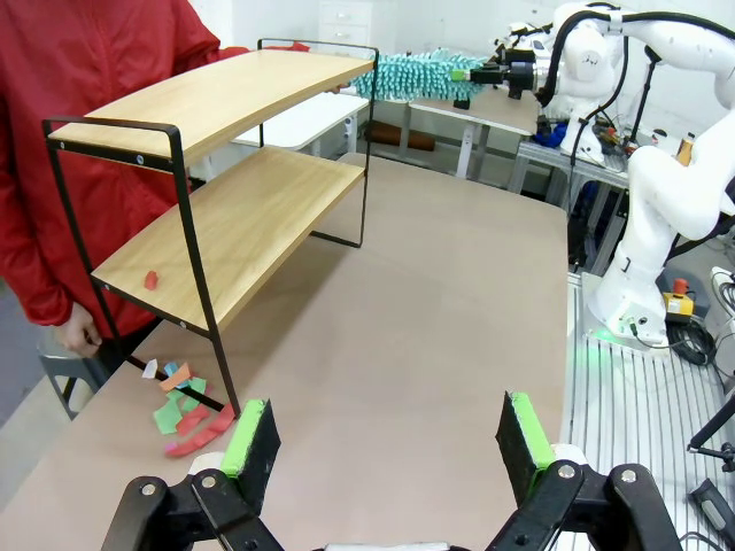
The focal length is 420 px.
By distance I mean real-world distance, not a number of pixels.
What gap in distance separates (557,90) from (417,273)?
490 millimetres

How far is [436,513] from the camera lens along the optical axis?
0.410 meters

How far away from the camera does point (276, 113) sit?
364 millimetres

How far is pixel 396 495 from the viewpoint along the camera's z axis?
0.426 m

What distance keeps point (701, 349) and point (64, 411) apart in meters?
2.142

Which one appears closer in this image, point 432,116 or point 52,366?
point 52,366

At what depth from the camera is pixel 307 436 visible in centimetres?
47.3

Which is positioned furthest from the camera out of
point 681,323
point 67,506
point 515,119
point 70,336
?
point 515,119

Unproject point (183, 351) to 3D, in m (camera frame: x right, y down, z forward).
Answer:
(-0.273, 0.098, 0.552)

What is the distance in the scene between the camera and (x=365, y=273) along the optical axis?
713mm

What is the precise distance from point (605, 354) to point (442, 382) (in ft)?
1.544

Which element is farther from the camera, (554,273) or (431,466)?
(554,273)

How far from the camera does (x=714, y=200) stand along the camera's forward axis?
0.563 meters

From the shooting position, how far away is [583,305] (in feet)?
2.943

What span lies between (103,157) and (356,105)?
132.6 centimetres

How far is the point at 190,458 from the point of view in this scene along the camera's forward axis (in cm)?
42.9

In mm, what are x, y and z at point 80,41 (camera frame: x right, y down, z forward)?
(-420, -347, 416)

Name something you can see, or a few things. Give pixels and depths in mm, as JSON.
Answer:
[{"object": "beige table", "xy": [459, 333], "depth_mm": 624}]
